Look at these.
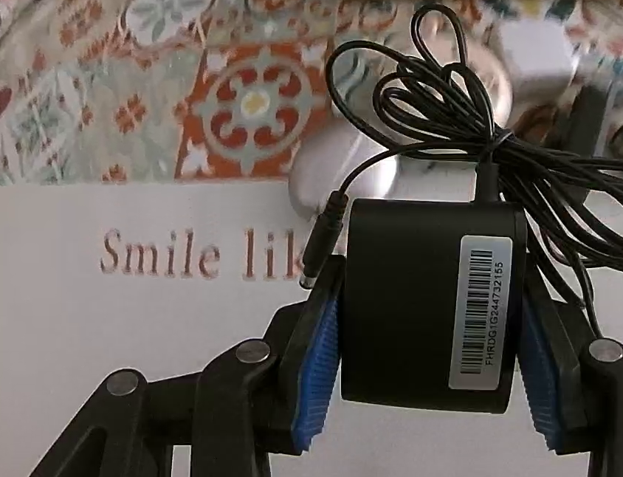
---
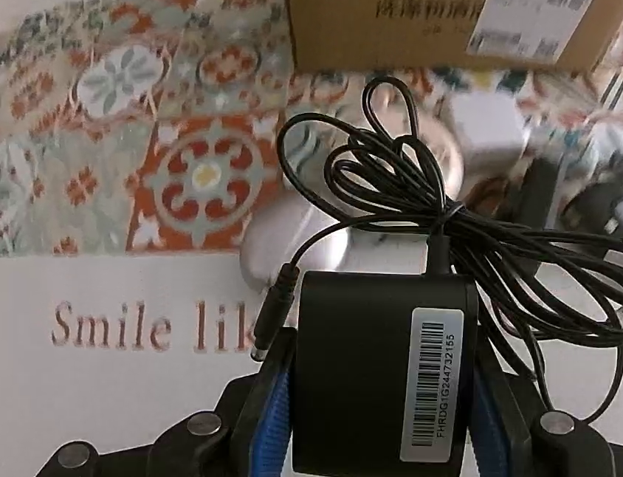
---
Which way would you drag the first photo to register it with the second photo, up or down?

down

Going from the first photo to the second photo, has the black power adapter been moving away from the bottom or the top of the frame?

the top

